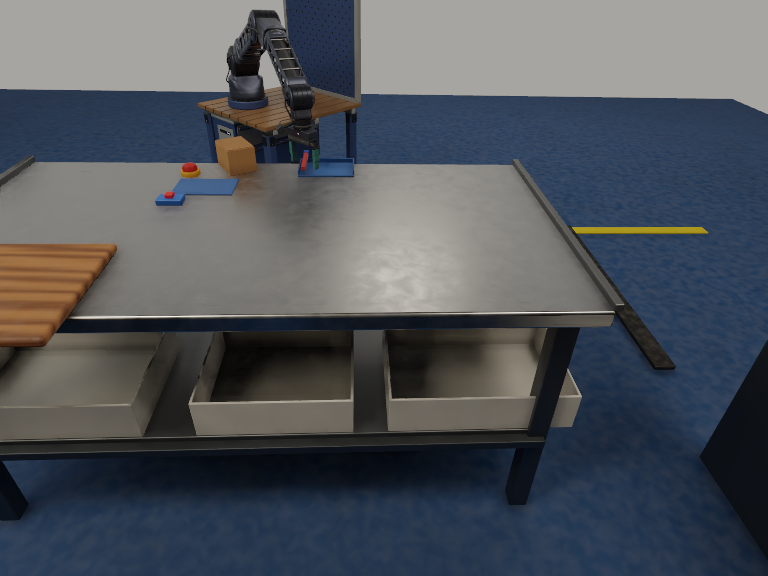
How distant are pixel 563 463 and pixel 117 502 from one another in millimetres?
1545

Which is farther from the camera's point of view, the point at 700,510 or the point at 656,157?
the point at 656,157

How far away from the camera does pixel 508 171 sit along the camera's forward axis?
6.306ft

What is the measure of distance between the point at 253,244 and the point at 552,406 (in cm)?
95.6

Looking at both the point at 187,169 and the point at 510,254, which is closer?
the point at 510,254

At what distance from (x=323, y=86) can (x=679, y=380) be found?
2284 mm

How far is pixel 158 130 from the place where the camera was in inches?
190.96

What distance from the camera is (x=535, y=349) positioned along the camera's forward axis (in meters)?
1.81

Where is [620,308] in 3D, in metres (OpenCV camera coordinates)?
(0.552, 0.048, 1.198)

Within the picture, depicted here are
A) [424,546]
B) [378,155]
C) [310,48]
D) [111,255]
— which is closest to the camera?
[111,255]

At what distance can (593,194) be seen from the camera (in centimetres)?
386.8

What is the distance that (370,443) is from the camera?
1488 mm

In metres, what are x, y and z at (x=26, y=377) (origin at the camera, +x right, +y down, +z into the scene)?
(-1.139, 0.285, 1.633)

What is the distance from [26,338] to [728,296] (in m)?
3.13

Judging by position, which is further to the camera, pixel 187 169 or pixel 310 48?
pixel 310 48

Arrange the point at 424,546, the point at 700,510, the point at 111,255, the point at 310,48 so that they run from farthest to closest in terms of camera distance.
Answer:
the point at 310,48 > the point at 700,510 > the point at 424,546 > the point at 111,255

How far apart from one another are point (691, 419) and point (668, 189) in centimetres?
251.9

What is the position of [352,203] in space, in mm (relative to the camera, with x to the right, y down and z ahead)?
(-102, -273, 1659)

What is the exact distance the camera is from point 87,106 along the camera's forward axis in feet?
17.86

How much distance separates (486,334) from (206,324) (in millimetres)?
993

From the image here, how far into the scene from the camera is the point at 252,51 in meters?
2.25

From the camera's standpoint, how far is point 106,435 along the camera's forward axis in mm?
1452

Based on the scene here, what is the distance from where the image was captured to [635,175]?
420.7 cm
